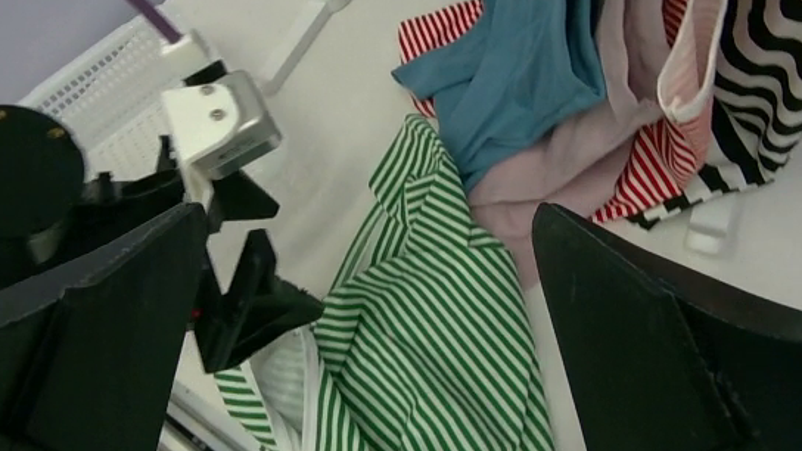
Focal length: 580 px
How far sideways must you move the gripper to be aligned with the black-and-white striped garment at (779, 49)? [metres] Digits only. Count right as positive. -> 0.263
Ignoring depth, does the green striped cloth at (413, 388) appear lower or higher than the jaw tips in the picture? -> lower
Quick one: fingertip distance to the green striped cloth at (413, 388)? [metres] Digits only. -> 0.375
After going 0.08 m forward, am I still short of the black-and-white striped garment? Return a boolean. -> true
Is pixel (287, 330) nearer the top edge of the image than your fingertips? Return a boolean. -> false
